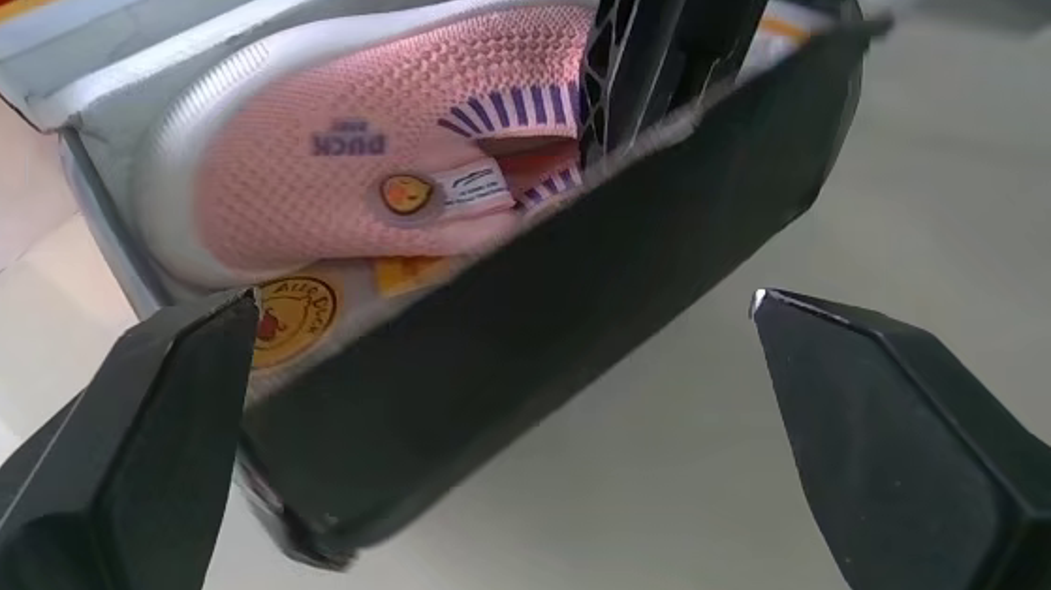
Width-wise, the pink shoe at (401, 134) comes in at 7.1 centimeters.
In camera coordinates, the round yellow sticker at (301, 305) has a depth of 22.5 centimeters.
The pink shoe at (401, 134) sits 22.1 centimeters from the camera.
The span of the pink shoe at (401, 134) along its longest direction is 13.6 centimeters.
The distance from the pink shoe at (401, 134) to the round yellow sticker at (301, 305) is 6.0 centimeters.
